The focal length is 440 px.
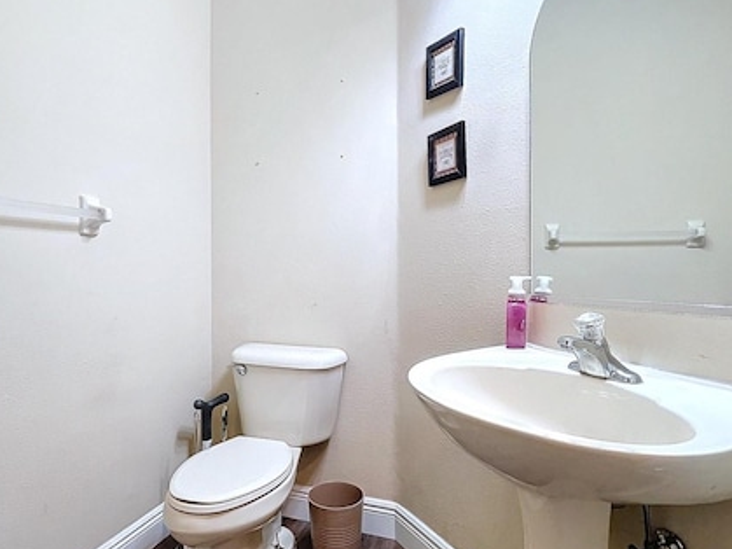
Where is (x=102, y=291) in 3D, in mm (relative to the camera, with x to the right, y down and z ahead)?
(-802, 49, 1270)

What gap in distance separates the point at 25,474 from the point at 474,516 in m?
1.19

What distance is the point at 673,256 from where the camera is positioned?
0.88 m

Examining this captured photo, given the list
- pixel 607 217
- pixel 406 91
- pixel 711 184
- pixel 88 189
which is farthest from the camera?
pixel 406 91

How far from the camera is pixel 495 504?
1196 millimetres

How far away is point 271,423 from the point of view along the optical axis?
1.51 m

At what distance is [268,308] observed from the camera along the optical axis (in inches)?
65.3

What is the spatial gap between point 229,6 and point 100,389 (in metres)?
1.48

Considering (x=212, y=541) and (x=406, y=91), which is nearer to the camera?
(x=212, y=541)

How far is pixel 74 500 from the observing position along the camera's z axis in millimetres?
1192

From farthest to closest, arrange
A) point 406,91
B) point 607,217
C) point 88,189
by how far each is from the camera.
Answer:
point 406,91, point 88,189, point 607,217

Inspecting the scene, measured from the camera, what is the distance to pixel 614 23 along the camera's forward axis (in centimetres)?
98

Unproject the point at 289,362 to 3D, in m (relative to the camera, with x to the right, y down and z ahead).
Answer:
(-0.27, 0.30, 1.47)

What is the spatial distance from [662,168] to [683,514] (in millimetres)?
646

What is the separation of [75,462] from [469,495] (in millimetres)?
1115

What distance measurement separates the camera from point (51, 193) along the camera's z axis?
1118mm

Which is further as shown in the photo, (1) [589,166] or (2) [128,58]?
(2) [128,58]

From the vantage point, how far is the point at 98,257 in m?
1.26

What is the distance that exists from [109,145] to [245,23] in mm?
762

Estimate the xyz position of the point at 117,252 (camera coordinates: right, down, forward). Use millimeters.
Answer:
(-786, -70, 1323)

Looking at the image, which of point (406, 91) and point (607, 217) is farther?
point (406, 91)

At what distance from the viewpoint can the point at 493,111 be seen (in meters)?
1.20

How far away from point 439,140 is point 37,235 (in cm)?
115
